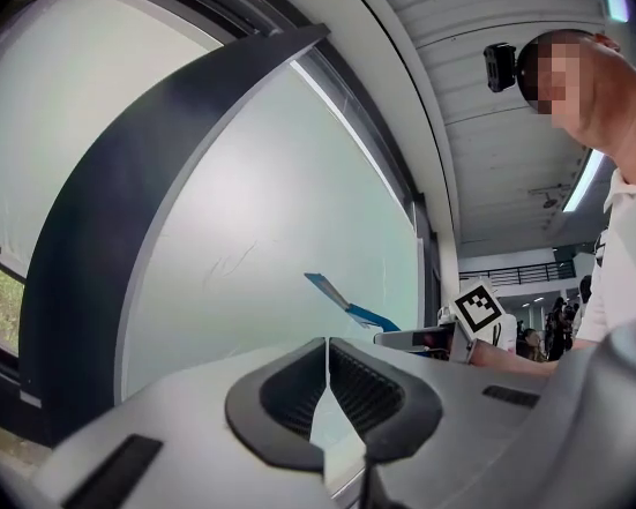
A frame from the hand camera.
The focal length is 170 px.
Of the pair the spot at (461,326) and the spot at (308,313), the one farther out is the spot at (308,313).
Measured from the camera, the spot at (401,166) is 1.389 metres away.
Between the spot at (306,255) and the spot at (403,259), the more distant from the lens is the spot at (403,259).
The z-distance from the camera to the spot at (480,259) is 2.797 metres.
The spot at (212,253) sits 0.268 metres from the camera.
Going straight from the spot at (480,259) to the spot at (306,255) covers 4.126 metres.
